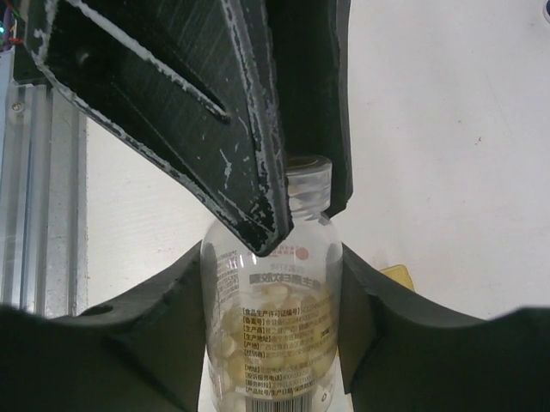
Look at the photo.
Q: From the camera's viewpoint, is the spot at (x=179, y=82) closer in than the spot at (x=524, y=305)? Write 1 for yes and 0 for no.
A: 1
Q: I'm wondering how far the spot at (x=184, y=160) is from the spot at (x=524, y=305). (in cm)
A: around 33.9 centimeters
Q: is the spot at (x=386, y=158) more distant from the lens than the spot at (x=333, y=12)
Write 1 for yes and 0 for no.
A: 1
